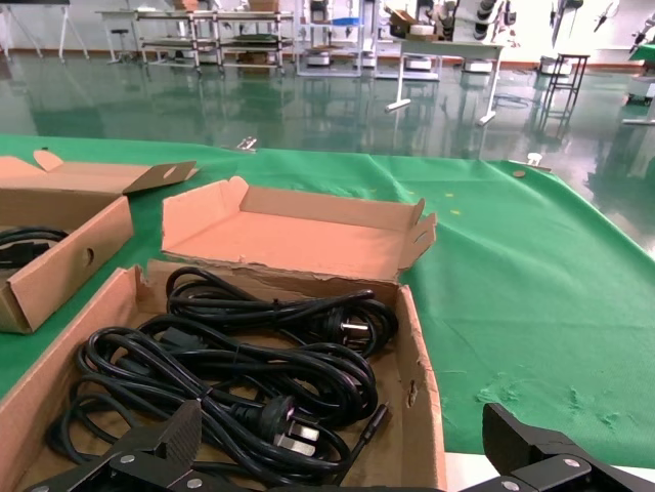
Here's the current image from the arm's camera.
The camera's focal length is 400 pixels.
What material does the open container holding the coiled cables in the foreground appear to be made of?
It appears to be made of brown cardboard.
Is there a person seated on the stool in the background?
No, the stool in the background is unoccupied.
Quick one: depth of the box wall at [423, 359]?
259 mm
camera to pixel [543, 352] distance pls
326 mm
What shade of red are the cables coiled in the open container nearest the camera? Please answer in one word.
Black
